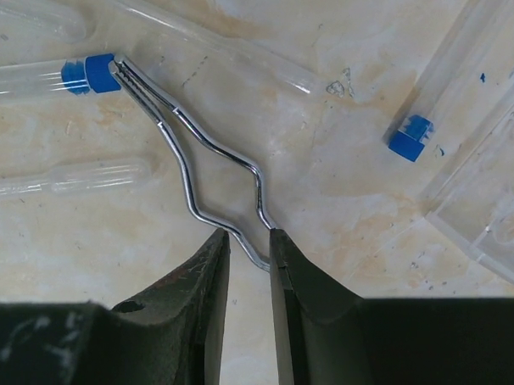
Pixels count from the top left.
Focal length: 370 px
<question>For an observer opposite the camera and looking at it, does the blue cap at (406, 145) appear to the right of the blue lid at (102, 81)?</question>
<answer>No</answer>
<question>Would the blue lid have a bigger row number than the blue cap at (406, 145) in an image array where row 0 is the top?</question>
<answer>No</answer>
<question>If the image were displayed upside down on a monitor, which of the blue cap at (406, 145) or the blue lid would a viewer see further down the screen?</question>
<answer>The blue lid</answer>
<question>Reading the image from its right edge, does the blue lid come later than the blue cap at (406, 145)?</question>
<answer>Yes</answer>
